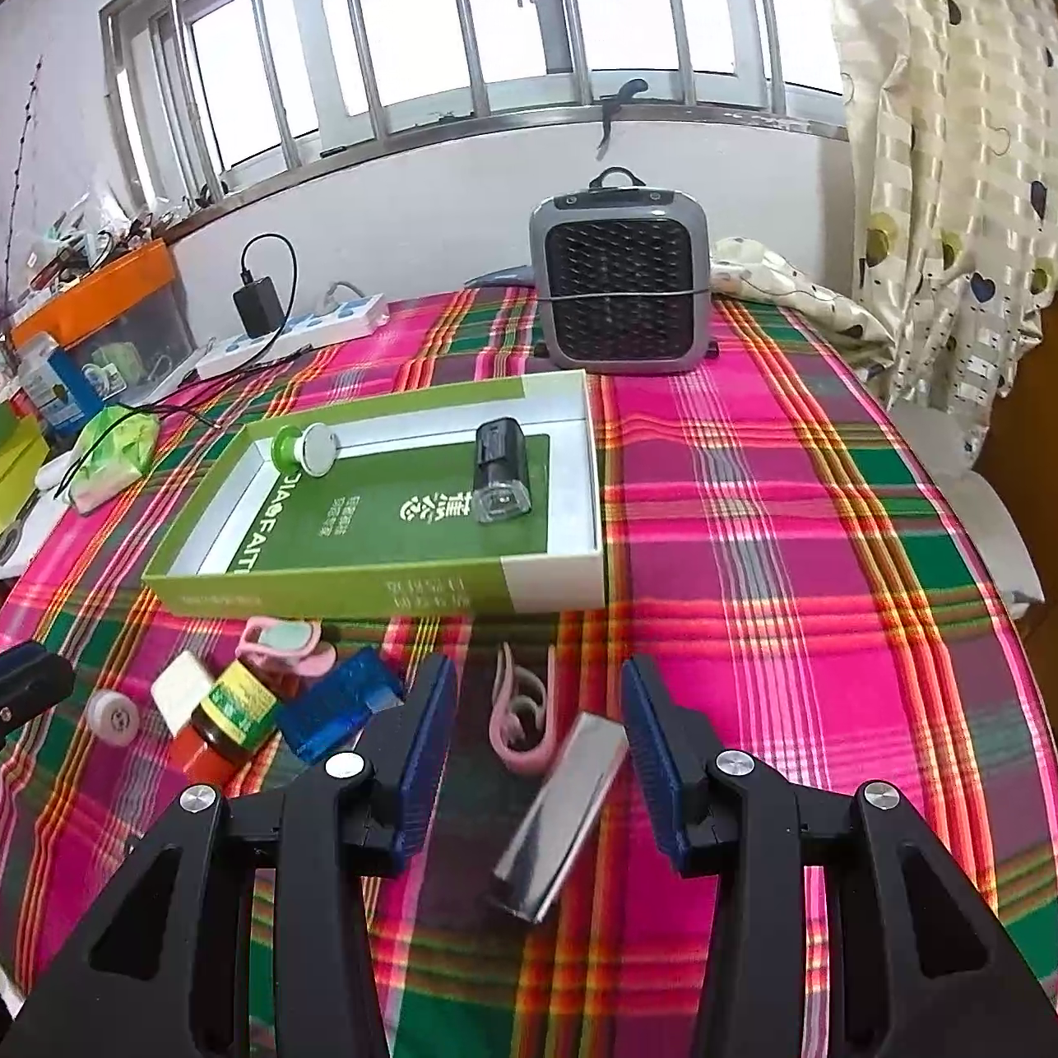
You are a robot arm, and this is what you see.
1. Suppose someone stood far beyond both objects, looking straight back toward the camera. Which would be farther from them, the silver bar at (563, 816) or the grey heater at (616, 294)? Format: JSON
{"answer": "the silver bar"}
2. If you ran np.fliplr on the photo, which side would the green-and-white spool at (308, 447) appear on, right or left? Format: JSON
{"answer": "right"}
3. Suppose someone insists the silver bar at (563, 816) is not farther from the camera than the green-and-white spool at (308, 447). Are they right or wrong? Format: JSON
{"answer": "right"}
4. Moving the green-and-white spool at (308, 447) away from the photo's centre by pulling: which side is the puller on, right or left? Format: JSON
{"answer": "left"}
5. A caption banner slides in from one edge of the photo. From which edge, top or bottom, must it come to cover the yellow label at (229, 713) before the green-and-white spool at (308, 447)? Format: JSON
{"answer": "bottom"}
6. Suppose someone stood far beyond both objects, looking straight back toward the camera. Which would be farther from them, the green-and-white spool at (308, 447) or the pink clip at (522, 709)? Format: JSON
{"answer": "the pink clip"}
